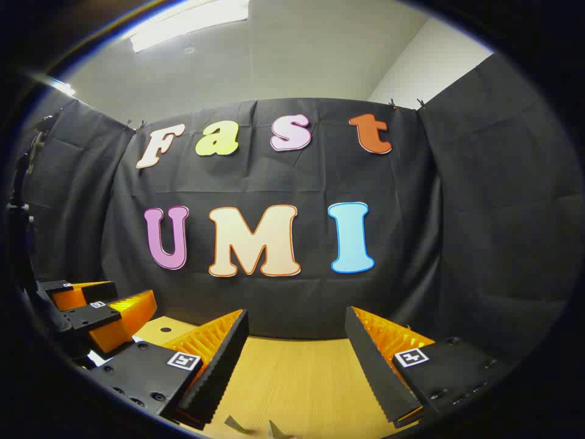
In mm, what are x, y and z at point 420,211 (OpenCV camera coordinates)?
(547, -44, 708)

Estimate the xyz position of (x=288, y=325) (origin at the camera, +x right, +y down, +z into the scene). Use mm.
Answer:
(-19, 480, 676)

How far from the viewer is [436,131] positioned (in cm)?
69.1

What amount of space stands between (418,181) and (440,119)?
1.464ft

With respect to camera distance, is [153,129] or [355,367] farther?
[153,129]

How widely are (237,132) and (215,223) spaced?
50.6 centimetres

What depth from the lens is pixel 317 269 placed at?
69.7 cm

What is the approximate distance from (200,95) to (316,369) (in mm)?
2984

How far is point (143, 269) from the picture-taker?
713 millimetres

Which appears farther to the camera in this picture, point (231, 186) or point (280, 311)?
point (231, 186)

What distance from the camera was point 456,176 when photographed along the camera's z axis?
0.610 m

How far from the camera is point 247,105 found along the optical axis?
2.875ft

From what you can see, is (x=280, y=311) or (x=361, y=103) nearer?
(x=280, y=311)

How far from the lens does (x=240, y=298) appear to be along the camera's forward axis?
2.275 feet

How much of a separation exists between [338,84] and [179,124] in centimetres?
183.1

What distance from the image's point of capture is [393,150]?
77.2 cm

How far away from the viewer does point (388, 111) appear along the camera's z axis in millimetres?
826
